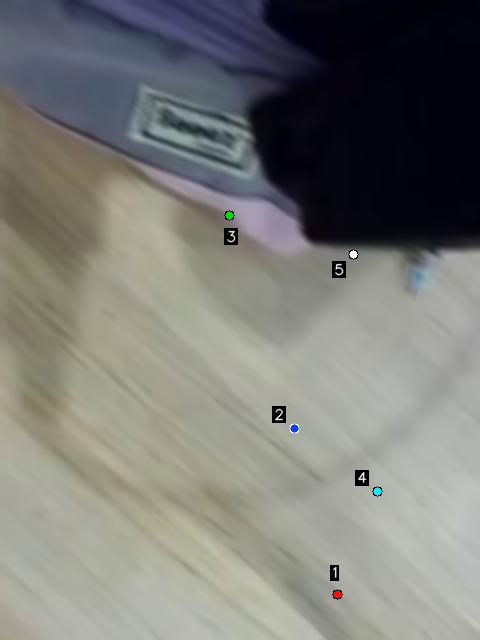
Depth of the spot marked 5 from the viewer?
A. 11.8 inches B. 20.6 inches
A. 11.8 inches
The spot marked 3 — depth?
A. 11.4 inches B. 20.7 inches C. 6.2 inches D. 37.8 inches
A. 11.4 inches
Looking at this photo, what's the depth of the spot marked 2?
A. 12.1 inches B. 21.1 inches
A. 12.1 inches
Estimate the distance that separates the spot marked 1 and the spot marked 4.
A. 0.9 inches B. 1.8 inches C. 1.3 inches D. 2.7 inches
B. 1.8 inches
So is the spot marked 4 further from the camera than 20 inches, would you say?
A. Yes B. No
B. No
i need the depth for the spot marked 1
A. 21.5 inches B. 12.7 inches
B. 12.7 inches
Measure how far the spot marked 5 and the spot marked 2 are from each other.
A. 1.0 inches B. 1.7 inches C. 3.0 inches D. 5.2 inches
C. 3.0 inches
